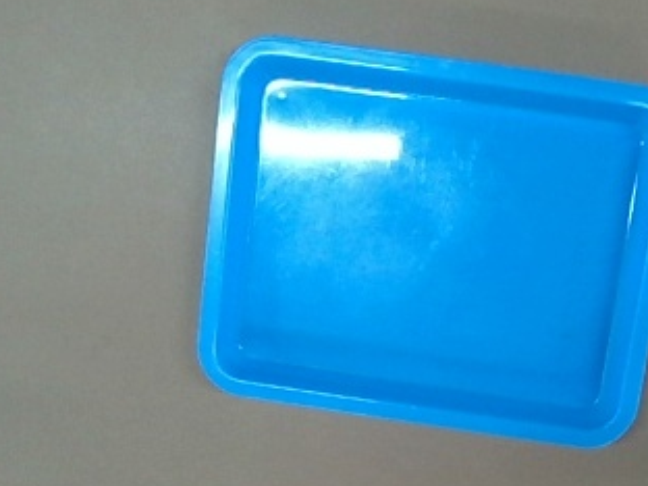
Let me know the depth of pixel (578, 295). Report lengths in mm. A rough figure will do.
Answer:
591 mm
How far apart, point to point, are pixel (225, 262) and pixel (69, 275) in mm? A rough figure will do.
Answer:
134 mm
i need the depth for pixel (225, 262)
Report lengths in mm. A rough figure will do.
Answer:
620 mm
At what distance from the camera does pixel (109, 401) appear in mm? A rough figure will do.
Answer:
666 mm
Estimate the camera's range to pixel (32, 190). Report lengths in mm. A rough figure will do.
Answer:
669 mm
